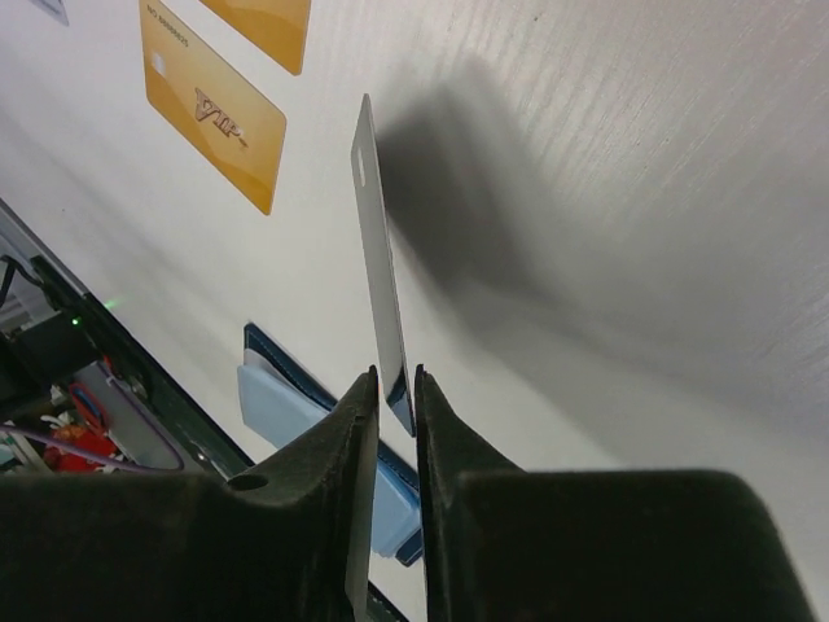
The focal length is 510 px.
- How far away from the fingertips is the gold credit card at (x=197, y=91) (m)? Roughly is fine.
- approximately 0.15 m
